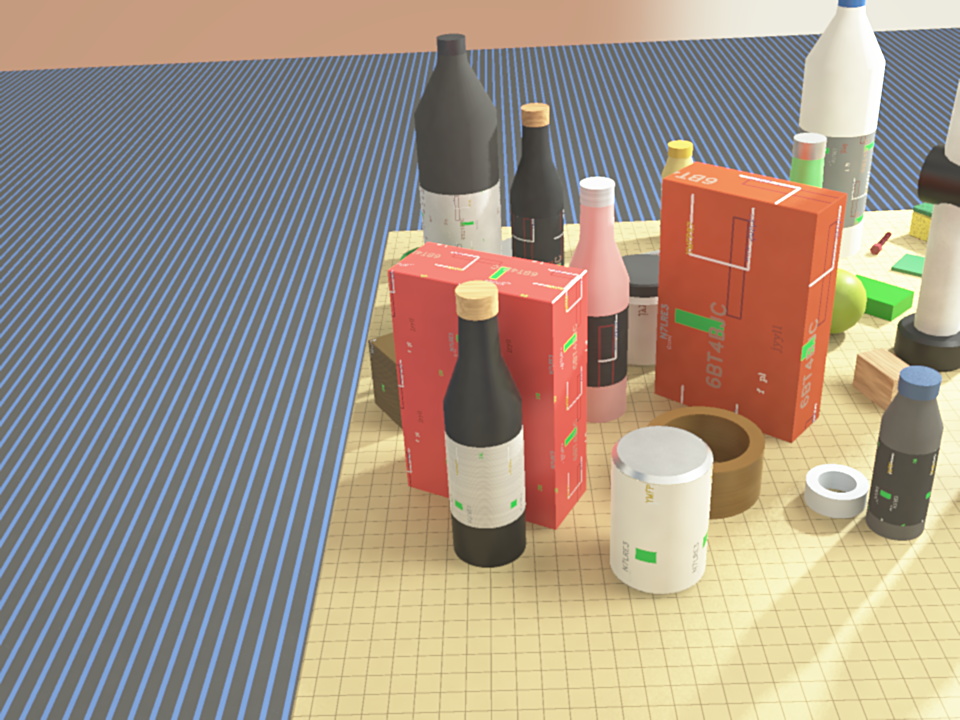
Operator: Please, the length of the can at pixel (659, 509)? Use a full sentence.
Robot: The estimate for the length of the can at pixel (659, 509) is 12.7 centimetres.
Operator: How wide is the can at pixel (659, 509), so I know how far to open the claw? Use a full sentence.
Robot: Measured across, the can at pixel (659, 509) comes to 7.1 centimetres.
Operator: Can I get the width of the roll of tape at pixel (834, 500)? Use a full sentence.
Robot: From the image, the width of the roll of tape at pixel (834, 500) is estimated at 4.9 centimetres.
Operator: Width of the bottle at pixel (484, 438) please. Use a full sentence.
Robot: Measured across, the bottle at pixel (484, 438) comes to 5.9 centimetres.
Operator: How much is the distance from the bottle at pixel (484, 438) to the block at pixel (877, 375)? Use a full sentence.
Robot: Measured in 3D, the distance from the bottle at pixel (484, 438) to the block at pixel (877, 375) is 44.4 centimetres.
